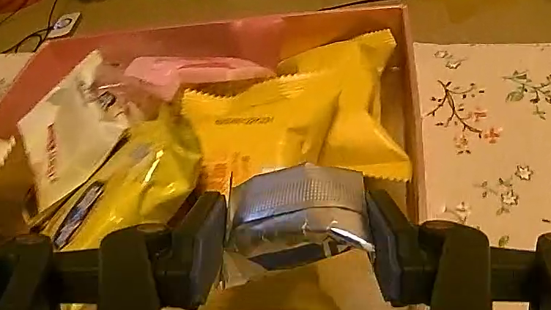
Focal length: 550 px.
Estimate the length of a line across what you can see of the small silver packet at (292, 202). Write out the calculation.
Physical size ~ 2.4 cm
Edges: (287, 168), (302, 263)
Size in the image = sqrt((302 - 287)**2 + (263 - 168)**2) = 96 px
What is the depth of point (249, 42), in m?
0.345
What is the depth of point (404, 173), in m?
0.233
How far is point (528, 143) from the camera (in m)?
0.277
